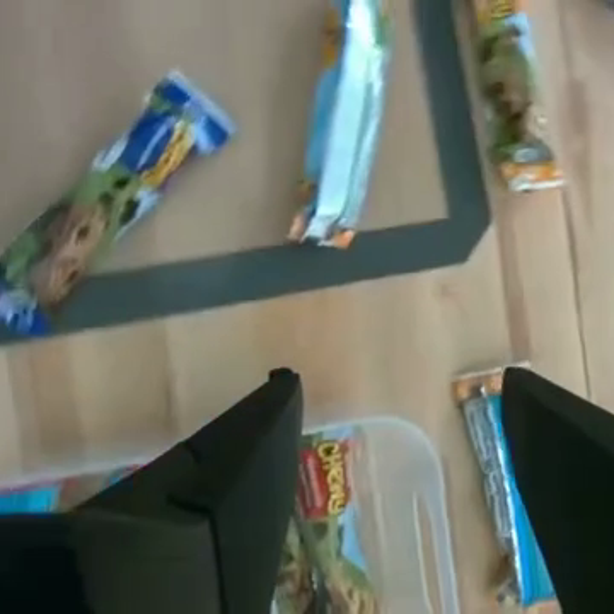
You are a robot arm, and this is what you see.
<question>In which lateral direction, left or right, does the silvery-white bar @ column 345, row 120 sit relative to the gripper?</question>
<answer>It's left for the silvery-white bar @ column 345, row 120.</answer>
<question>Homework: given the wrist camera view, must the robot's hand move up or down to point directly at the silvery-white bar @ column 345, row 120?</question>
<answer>Go up.</answer>
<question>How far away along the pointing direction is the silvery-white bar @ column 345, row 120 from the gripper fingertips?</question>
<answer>That'd be 18.4 centimetres.</answer>
